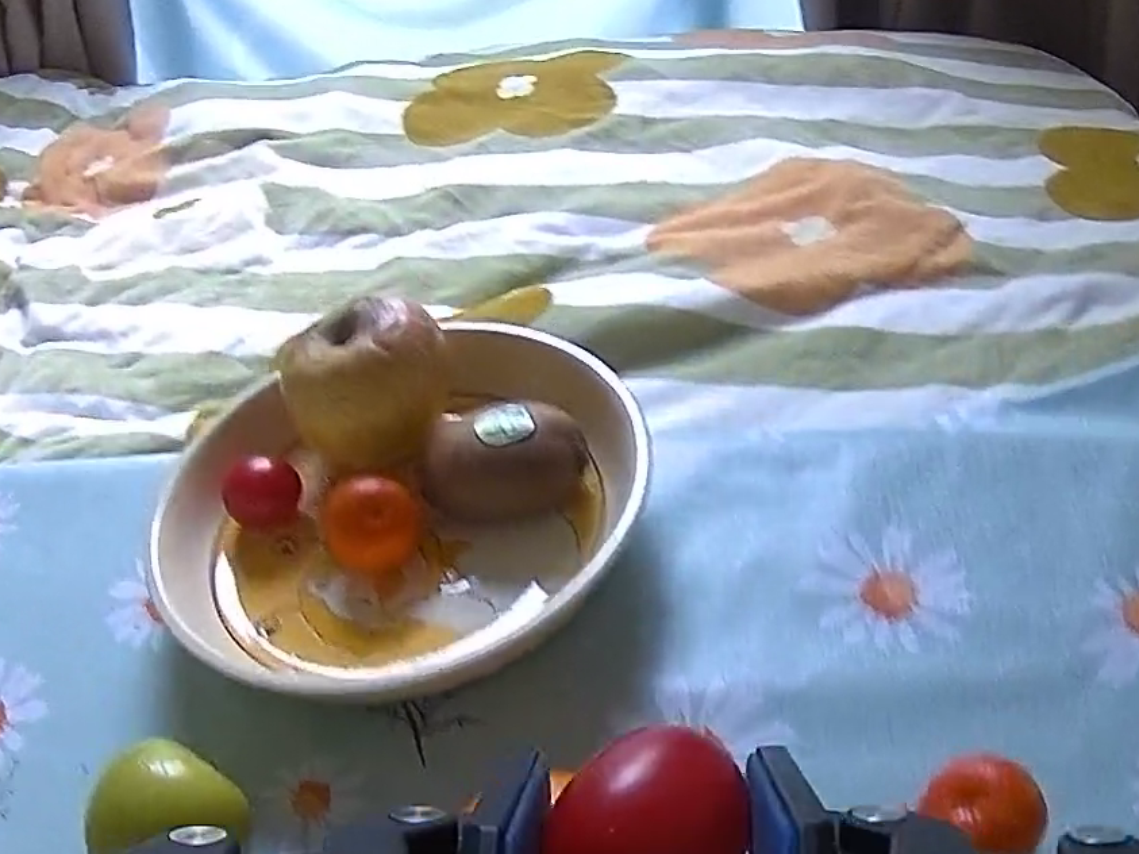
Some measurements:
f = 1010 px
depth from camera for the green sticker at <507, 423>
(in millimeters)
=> ~373 millimeters
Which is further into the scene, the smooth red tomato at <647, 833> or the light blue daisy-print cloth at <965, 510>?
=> The light blue daisy-print cloth
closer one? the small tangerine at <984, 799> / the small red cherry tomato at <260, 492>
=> The small tangerine
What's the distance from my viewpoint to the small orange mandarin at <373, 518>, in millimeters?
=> ~358 millimeters
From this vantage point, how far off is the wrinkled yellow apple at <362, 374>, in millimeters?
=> ~374 millimeters
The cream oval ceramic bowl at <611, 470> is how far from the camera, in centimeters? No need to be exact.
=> ~39 centimeters
